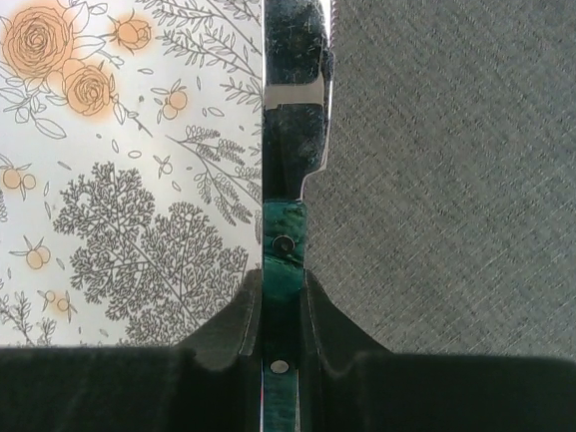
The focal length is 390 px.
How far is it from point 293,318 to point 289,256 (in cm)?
2.0

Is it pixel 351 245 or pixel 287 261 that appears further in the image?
pixel 351 245

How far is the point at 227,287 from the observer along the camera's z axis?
20.6 centimetres

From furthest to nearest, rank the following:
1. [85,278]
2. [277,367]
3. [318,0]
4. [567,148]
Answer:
[85,278], [567,148], [277,367], [318,0]

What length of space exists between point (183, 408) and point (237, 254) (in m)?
0.165

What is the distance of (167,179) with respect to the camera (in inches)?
8.27

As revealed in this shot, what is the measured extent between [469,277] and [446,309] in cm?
1.9

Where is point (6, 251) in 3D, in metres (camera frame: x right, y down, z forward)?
(-0.161, 0.021, 0.221)

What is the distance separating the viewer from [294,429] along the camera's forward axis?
4.91 inches

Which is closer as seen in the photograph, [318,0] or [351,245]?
[318,0]

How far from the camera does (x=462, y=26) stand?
191 mm

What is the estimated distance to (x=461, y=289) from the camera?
0.623 ft

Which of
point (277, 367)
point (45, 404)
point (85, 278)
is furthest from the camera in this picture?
point (85, 278)

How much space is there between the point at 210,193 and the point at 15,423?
0.592 feet

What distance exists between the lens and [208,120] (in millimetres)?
208

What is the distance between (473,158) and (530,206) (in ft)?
0.116

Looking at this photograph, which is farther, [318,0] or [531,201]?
[531,201]

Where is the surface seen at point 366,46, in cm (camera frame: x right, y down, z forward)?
(3.9, -8.4, 19.6)

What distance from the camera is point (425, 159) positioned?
19.3 cm

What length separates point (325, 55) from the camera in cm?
9.5

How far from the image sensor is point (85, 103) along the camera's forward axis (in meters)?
0.216

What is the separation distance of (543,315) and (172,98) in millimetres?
217

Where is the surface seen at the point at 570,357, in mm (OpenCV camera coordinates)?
(135, 68, 184)
